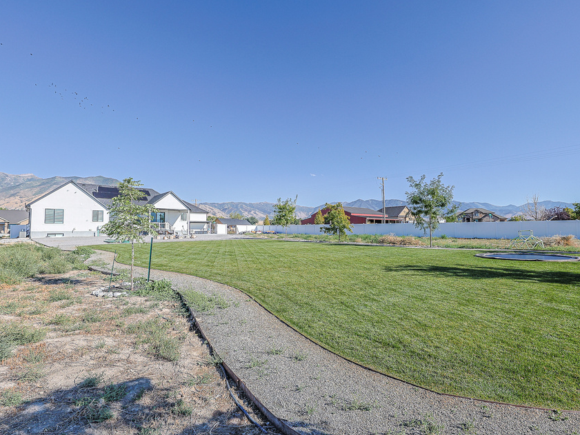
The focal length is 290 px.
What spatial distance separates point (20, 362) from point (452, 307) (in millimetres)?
7063

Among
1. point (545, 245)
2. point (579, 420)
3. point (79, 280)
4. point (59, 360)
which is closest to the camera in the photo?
point (579, 420)

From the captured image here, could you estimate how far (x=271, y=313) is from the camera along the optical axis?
596cm

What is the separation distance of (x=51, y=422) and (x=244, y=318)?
3.11 m

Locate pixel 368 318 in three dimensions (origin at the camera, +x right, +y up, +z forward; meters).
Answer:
(1.47, -1.87, 5.38)

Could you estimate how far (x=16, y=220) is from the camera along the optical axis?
5331 centimetres

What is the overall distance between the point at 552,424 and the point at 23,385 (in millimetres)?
5363

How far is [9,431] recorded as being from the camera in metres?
2.74

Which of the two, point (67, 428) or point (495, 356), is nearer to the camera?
point (67, 428)

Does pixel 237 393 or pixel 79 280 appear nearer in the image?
pixel 237 393

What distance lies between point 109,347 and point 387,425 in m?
4.11

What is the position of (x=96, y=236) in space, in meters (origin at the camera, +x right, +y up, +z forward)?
(-22.79, -2.29, 35.99)

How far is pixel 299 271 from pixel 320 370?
713 cm

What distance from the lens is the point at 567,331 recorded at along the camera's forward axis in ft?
14.4

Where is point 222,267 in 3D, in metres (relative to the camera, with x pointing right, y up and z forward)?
(-2.71, -2.03, 12.14)

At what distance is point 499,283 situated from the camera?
7.81m

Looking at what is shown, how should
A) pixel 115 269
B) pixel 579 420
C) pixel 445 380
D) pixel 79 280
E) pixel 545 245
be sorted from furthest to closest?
pixel 545 245
pixel 115 269
pixel 79 280
pixel 445 380
pixel 579 420

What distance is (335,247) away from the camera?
72.1ft

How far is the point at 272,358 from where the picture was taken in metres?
3.97

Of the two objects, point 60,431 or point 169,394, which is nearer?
point 60,431

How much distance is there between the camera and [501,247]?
1864 cm

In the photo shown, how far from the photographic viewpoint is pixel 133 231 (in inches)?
324

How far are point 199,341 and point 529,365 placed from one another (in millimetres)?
4518
